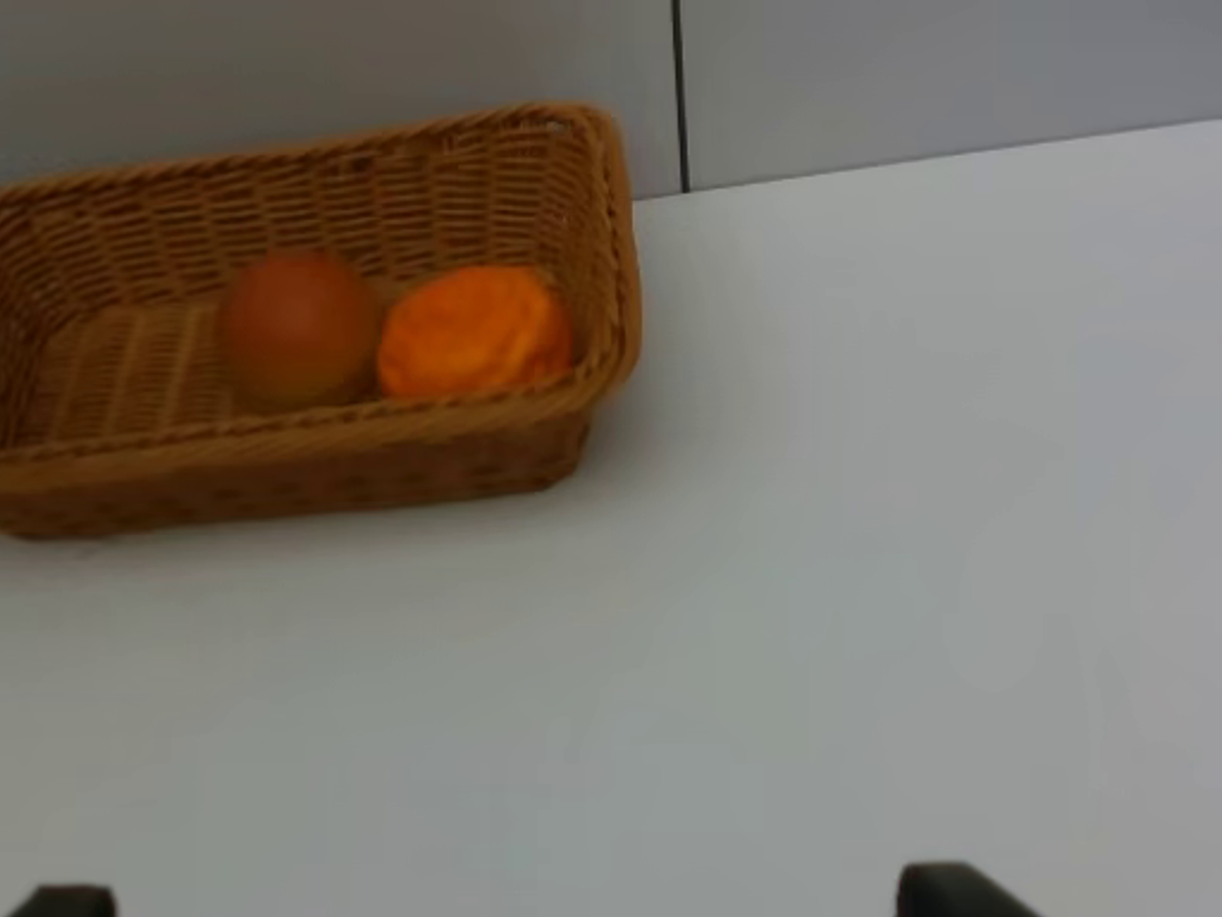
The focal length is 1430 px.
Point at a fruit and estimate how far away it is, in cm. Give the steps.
Position in the image: (488, 328)
Endpoints: (384, 342), (566, 318)
Size in the image = sqrt((566 - 384)^2 + (342 - 318)^2) = 184 px
Real size: about 6.8 cm
Depth = focal length * real size / size in the image = 1430 * 6.8 / 184 = 52.8 cm
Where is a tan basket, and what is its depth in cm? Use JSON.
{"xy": [63, 407], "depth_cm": 62.0}
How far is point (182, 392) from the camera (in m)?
0.61
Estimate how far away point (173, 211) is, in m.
0.63
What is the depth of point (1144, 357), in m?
0.55
